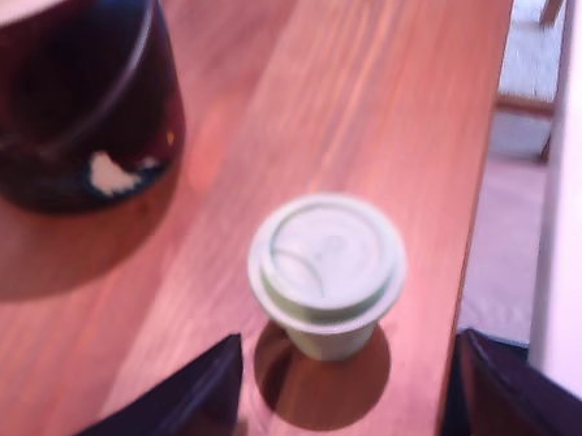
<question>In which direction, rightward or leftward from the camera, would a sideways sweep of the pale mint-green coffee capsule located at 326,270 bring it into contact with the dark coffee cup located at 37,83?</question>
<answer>leftward</answer>
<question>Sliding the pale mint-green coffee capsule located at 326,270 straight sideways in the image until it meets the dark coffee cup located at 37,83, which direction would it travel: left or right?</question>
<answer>left</answer>
